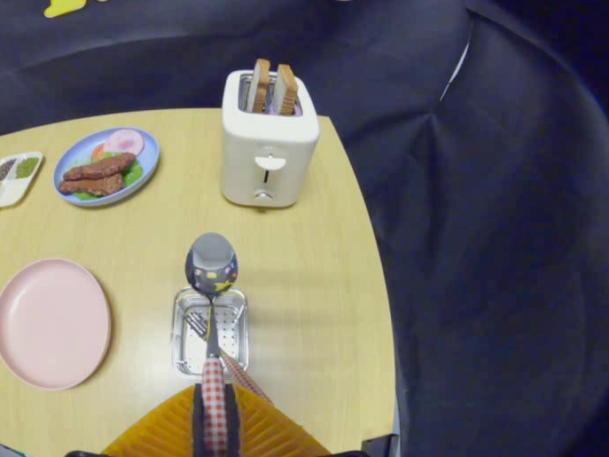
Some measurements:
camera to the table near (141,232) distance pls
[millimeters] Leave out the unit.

374

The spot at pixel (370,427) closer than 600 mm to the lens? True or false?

True

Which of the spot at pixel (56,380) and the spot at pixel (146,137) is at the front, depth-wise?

spot at pixel (56,380)

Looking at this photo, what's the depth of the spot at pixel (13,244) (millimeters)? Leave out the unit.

287

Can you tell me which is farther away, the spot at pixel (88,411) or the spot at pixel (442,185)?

spot at pixel (442,185)

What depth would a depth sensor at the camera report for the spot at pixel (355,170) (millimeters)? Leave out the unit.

907

